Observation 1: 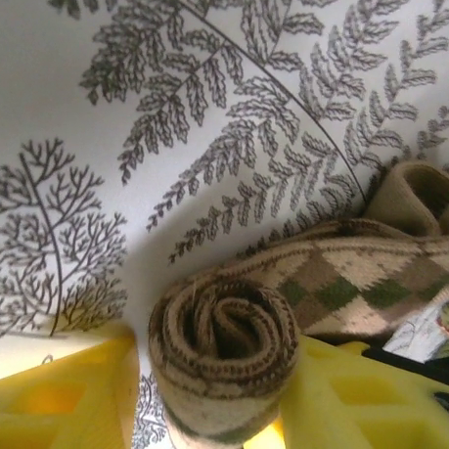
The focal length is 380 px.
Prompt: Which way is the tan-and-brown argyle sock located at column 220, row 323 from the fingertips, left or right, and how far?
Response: Right by 3 millimeters.

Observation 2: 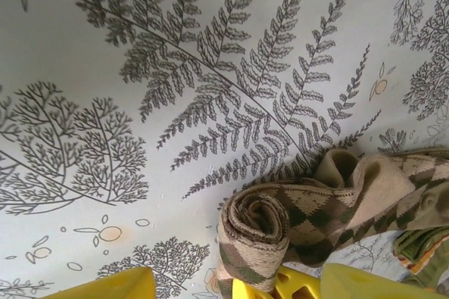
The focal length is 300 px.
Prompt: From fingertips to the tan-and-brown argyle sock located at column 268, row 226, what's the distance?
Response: Approx. 41 millimeters.

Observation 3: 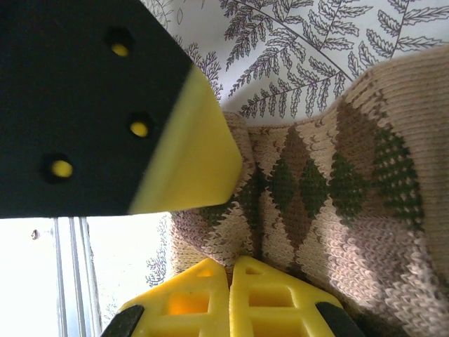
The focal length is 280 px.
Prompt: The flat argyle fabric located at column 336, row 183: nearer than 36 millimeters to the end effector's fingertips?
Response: No.

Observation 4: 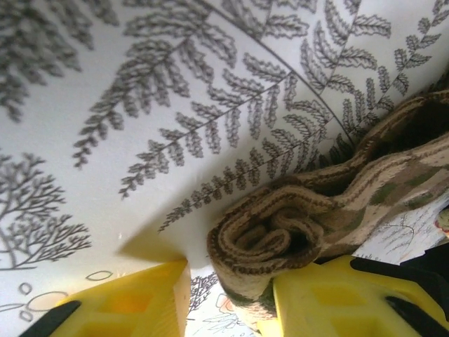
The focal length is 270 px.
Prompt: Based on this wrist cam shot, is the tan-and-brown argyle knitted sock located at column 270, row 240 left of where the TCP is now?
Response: No.

